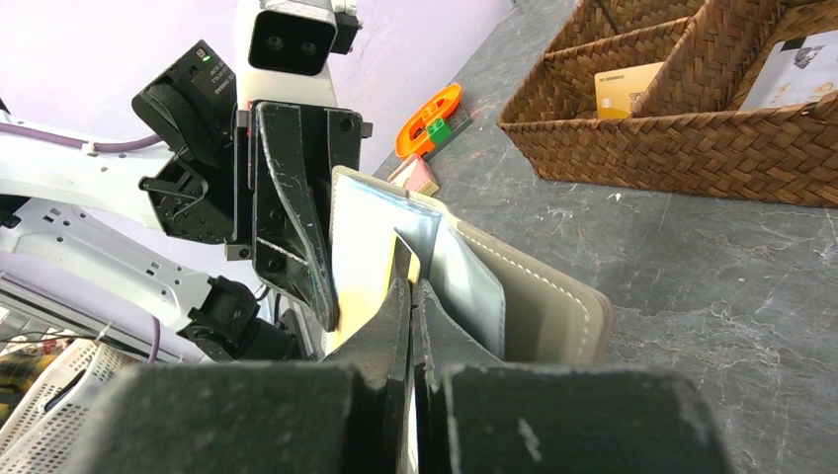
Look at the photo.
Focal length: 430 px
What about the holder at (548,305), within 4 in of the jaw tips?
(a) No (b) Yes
b

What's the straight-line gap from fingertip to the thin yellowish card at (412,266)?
0.3 in

